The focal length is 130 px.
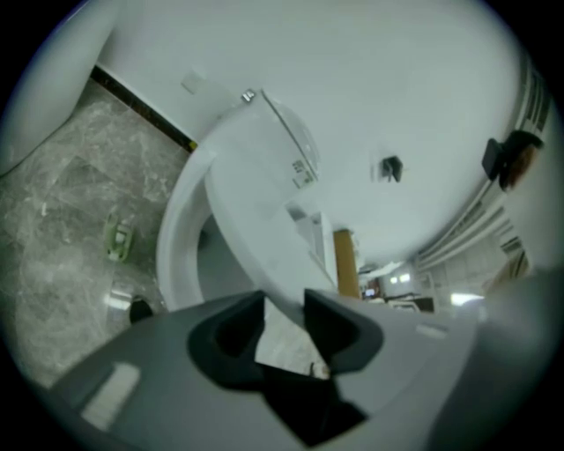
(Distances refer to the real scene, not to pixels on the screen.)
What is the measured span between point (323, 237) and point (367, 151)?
2.008 feet

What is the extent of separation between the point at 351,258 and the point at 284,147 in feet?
4.506

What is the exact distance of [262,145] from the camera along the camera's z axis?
361mm

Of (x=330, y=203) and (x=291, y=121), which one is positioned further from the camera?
(x=330, y=203)

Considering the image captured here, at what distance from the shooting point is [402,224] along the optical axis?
1.398 metres

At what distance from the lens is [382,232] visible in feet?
5.291

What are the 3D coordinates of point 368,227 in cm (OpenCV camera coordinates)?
(107.3, 2.7, 148.7)

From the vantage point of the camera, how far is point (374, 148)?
628 mm

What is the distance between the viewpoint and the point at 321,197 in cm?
104.5

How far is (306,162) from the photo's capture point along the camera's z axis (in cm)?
43.6

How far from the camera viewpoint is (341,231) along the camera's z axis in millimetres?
1543

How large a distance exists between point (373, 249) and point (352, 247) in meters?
1.240

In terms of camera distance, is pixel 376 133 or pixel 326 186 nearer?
pixel 376 133

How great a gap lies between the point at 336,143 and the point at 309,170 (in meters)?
0.366

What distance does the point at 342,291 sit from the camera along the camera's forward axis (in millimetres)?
1251

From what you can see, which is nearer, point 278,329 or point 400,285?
point 278,329

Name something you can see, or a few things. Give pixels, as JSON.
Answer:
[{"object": "seat ring", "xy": [177, 256]}]

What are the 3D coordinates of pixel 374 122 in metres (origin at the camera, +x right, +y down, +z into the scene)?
(0.475, -0.531, 0.498)
